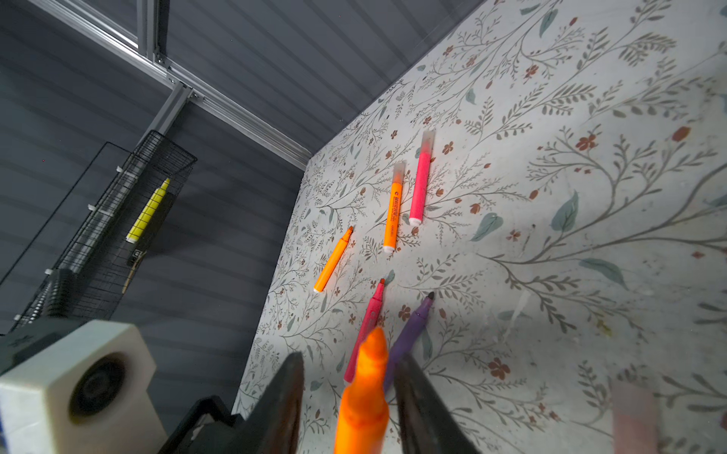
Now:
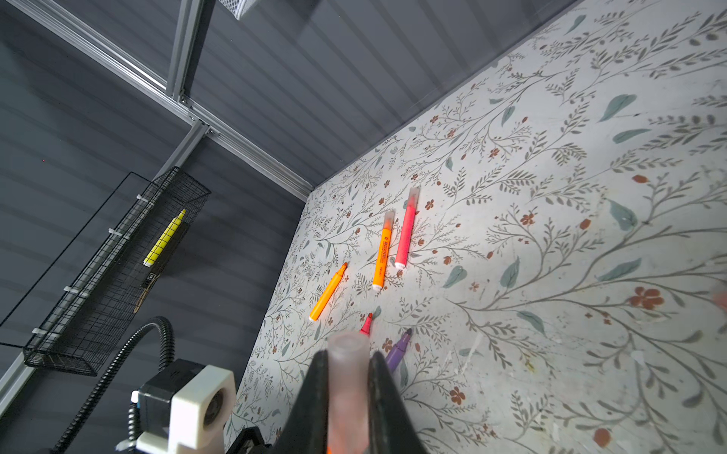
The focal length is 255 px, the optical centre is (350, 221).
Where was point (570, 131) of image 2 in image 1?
[646, 18]
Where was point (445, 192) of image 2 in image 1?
[468, 130]
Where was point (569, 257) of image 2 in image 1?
[657, 181]
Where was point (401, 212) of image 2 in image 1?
[413, 163]
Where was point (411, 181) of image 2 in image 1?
[423, 125]
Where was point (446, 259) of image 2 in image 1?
[474, 207]
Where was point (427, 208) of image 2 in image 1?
[445, 152]
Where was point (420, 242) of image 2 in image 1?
[439, 192]
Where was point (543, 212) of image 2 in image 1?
[610, 130]
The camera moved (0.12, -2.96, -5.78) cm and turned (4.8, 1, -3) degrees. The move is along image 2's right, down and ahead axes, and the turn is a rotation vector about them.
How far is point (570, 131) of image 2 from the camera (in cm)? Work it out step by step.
Match in image 1: (646, 18)
Lens distortion: small, but non-square pixels can throw off triangulation
Estimated depth ≈ 27.6 cm
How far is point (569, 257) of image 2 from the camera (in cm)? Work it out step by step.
Match in image 1: (657, 181)
Lens distortion: small
With the camera's turn undone = (657, 181) rotated by (-4.8, -1, 3) degrees = (645, 219)
Disparity in x = 645 - 569 = 76 px
Pixels from centre = 645 - 350 = 295 px
Depth = (focal length * move right - pixels from centre * move ahead) / disparity = (255 * 0.12 - 295 * (-5.78)) / 76 = (30.6 - (-1705.1)) / 76 = 1735.7 / 76 = 22.8 cm
